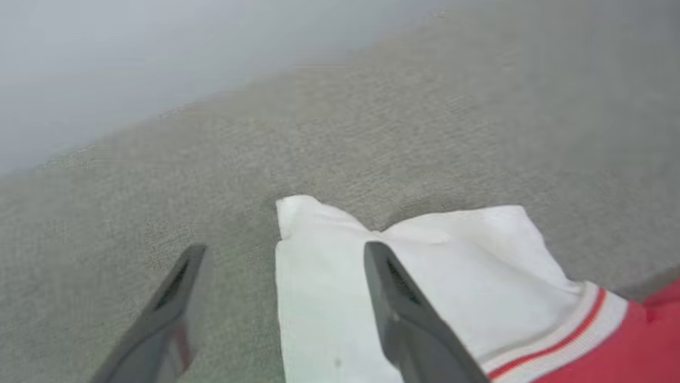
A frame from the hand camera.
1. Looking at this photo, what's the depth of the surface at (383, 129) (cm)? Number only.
25.0
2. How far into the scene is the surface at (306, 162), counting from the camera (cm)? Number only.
23.8
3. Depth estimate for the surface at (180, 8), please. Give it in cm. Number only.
29.1
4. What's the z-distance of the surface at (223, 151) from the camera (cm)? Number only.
24.0
